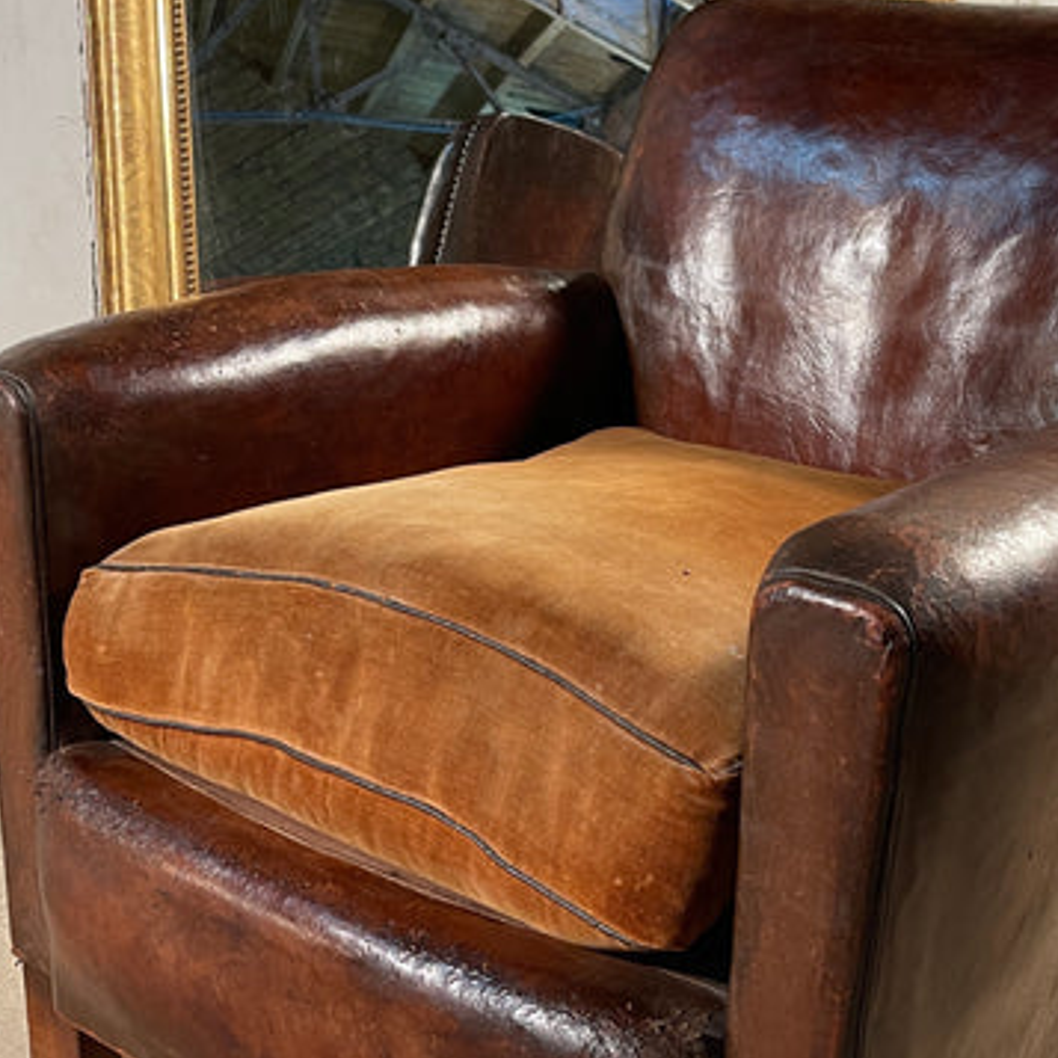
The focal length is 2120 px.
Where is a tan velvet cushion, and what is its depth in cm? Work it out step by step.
Location: (475, 668)
Edges: (66, 662), (742, 674)
Size in the image = √((742 − 66)² + (674 − 662)²) = 676 px
Real size ≈ 44.8 cm
Distance = focal length × real size / size in the image = 2120 × 44.8 / 676 = 140.5 cm
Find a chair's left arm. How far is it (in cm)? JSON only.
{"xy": [949, 860], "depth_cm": 121.7}
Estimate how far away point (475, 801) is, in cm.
134.6
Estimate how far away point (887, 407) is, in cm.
179.0
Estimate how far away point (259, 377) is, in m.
1.711
